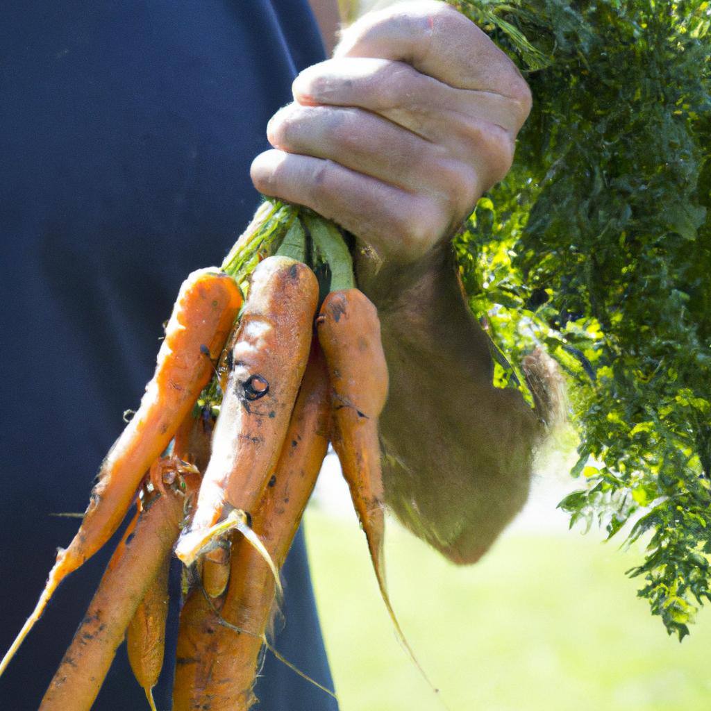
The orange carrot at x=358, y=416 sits 472 mm from the camera.
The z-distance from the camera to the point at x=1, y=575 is 518 mm.
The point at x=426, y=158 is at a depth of 459 mm.
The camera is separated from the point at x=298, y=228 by 491 mm.
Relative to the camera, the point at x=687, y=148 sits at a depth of 516 mm.
